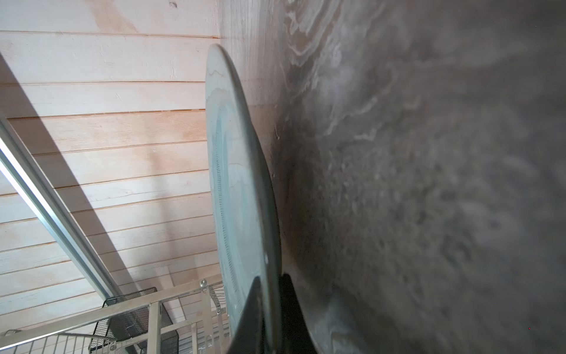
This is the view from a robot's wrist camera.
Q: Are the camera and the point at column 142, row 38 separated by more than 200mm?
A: Yep.
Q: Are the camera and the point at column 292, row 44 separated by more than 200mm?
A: Nope.
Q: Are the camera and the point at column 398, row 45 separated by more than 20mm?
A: Yep.
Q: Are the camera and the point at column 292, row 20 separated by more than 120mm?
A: Nope.
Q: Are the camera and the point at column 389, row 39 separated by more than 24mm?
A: Yep.
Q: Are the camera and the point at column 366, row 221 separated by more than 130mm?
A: Nope.
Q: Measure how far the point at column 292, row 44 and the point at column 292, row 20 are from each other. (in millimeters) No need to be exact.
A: 9mm.
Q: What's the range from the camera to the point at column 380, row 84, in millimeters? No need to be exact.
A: 52mm.
